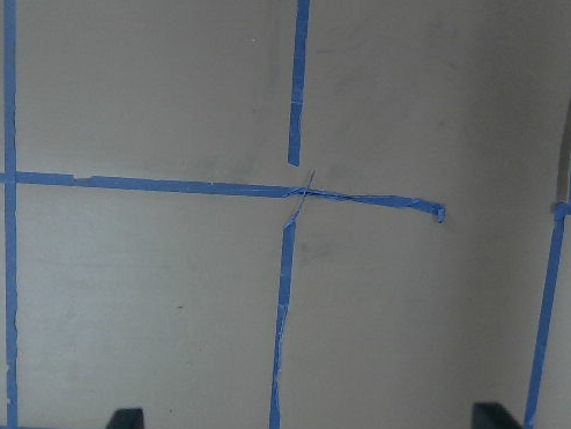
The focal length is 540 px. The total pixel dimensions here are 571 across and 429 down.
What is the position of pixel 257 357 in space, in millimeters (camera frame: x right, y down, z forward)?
(-26, 131, 489)

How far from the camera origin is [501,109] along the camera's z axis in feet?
1.535

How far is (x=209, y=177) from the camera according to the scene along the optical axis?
0.466m

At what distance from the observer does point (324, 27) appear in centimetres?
45.3

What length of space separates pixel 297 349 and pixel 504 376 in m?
0.193

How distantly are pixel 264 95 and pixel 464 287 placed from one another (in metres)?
0.246

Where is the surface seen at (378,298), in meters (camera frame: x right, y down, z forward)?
(0.084, 0.076, 0.486)

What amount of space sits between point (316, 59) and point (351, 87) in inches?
1.51

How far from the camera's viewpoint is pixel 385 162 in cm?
47.0

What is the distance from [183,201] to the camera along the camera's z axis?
0.467 meters

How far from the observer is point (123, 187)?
46.3 centimetres

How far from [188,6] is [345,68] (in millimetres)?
140

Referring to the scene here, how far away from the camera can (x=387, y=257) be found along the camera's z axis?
48.2 centimetres

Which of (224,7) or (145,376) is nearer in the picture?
(224,7)

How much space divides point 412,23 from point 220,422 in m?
0.393

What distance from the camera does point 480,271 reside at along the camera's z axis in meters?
0.487

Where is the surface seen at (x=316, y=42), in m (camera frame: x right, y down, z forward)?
(0.025, -0.144, 0.454)

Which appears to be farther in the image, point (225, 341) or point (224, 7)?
point (225, 341)

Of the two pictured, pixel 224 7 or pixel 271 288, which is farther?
pixel 271 288

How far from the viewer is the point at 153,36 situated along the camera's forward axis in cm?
44.8

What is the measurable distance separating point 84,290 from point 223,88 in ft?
0.714
